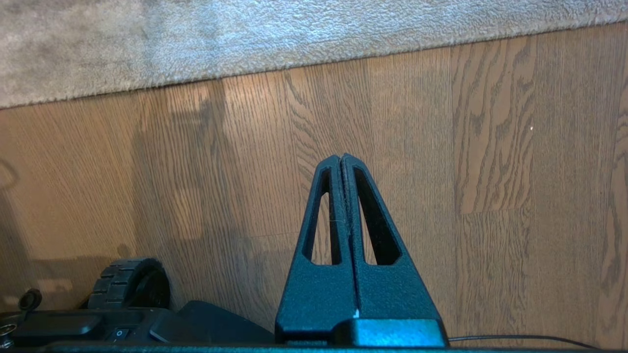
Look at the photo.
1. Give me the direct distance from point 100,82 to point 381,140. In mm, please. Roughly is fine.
446
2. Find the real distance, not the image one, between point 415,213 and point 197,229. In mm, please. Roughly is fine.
375
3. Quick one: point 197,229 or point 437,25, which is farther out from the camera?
point 197,229
